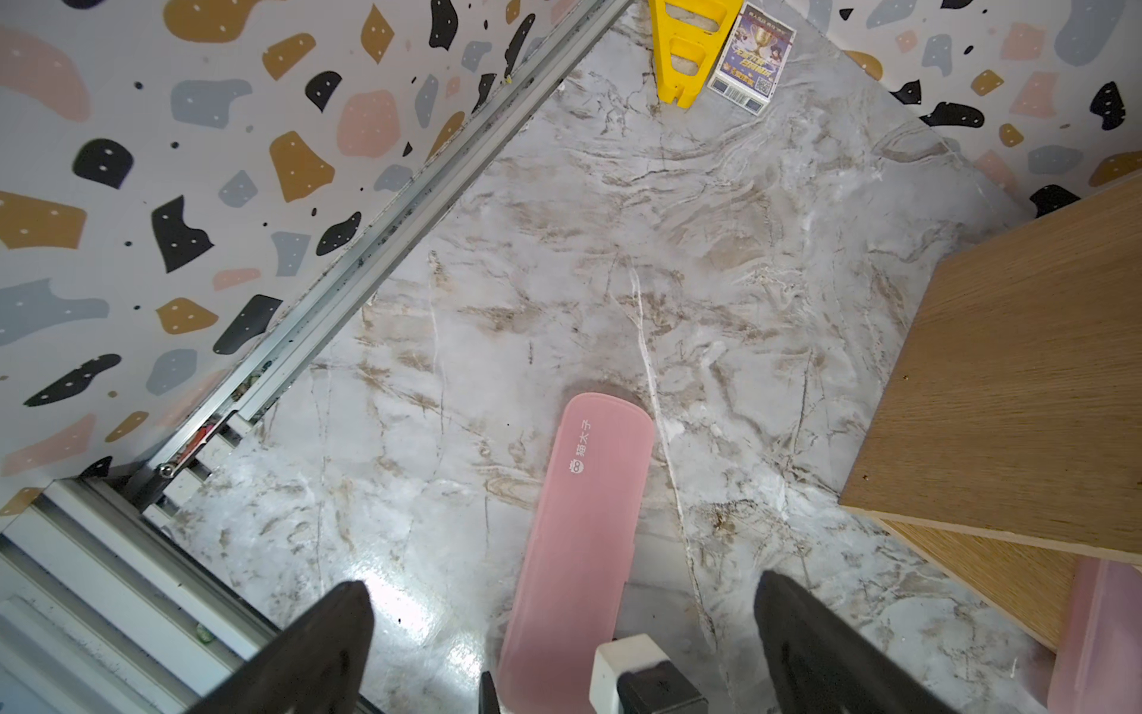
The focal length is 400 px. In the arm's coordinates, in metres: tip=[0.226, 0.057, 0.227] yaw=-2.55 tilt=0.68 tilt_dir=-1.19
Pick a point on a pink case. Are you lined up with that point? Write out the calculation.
Pink case: pixel (580, 546)
Going straight down, the gripper lands at: (516, 500)
Gap right in the picture ≈ 0.049 m
Gap up in the picture ≈ -0.032 m
Picture right, in the arm's axes = (cos(yaw), sin(yaw)) = (cos(-2.55), sin(-2.55)) = (-0.830, -0.558)
Picture up, in the arm's axes = (-sin(yaw), cos(yaw)) = (0.558, -0.830)
Move = gap right * picture right + gap up * picture up = 0.049 * (-0.830, -0.558) + (-0.032) * (0.558, -0.830) = (-0.059, -0.001) m
New position = tip + move = (0.226, 0.057) + (-0.059, -0.001) = (0.167, 0.056) m
Distance to move = sqrt((-0.059)^2 + (-0.001)^2) = 0.059 m
Lined up (within 0.02 m)? 0.059 >= 0.02, so no
